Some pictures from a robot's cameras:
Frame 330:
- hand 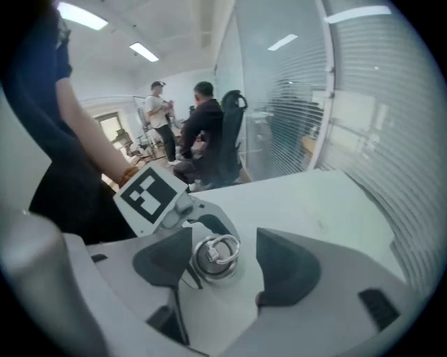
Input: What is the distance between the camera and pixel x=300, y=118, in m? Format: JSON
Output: {"estimate_m": 0.460}
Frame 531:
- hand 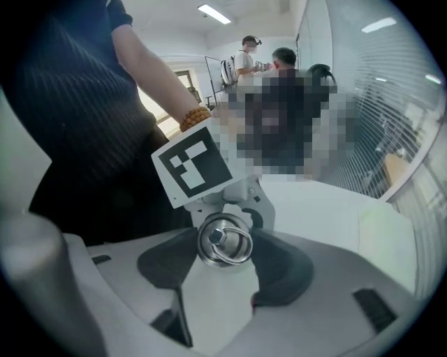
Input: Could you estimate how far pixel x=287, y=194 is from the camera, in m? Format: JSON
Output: {"estimate_m": 0.251}
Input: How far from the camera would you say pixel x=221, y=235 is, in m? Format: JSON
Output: {"estimate_m": 0.102}
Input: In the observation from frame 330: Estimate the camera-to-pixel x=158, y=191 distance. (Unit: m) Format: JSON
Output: {"estimate_m": 0.118}
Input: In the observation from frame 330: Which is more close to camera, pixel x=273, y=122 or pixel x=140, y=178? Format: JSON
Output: {"estimate": "pixel x=140, y=178"}
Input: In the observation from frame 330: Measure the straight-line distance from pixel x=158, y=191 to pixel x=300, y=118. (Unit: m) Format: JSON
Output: {"estimate_m": 0.698}
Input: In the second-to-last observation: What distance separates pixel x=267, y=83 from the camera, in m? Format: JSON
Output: {"estimate_m": 0.615}
